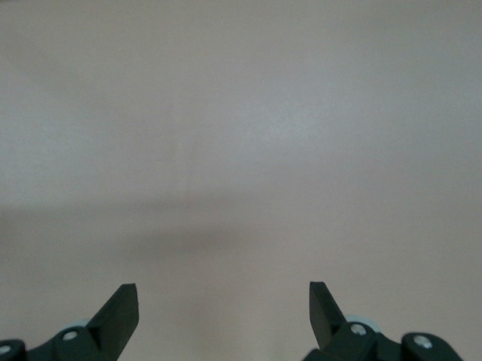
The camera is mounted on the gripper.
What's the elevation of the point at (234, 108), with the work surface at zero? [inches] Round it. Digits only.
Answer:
0
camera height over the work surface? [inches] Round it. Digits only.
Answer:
25
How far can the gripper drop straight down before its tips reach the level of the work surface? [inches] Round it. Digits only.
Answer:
19
